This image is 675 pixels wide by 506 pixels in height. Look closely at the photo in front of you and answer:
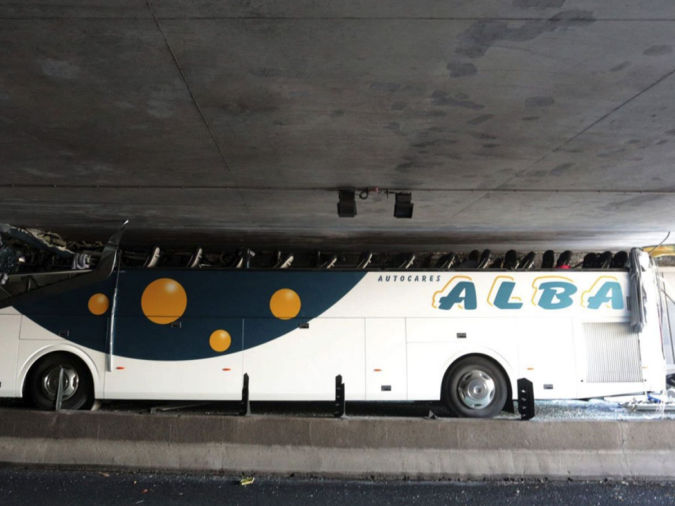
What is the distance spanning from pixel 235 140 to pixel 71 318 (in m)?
5.20

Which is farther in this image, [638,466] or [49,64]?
[638,466]

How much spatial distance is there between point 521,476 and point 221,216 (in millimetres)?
6454

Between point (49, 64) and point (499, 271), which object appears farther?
point (499, 271)

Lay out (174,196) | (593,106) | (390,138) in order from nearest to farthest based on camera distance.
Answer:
(593,106) < (390,138) < (174,196)

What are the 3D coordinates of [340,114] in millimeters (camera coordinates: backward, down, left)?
(-5035, -1375, -24)

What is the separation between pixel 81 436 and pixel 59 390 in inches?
35.1

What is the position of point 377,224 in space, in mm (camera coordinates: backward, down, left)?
(-10213, -573, -811)

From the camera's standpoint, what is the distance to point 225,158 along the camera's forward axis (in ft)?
20.7

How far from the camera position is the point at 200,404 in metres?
10.1

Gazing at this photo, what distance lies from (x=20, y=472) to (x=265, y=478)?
3.10 meters

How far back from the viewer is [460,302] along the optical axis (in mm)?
8763

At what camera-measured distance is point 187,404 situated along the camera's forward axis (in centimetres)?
991

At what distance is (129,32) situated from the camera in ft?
11.8

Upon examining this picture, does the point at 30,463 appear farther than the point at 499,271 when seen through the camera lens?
No

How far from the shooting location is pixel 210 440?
6273mm

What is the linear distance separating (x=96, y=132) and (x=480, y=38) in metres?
4.11

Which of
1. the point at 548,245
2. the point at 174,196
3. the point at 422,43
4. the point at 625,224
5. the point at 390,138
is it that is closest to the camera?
the point at 422,43

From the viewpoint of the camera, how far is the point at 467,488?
5.77m

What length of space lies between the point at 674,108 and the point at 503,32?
7.95 ft

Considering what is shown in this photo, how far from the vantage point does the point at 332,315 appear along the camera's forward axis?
28.7 ft

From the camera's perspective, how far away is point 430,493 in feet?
18.4

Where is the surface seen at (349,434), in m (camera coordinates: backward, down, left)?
(-6.16, 2.21, -0.14)
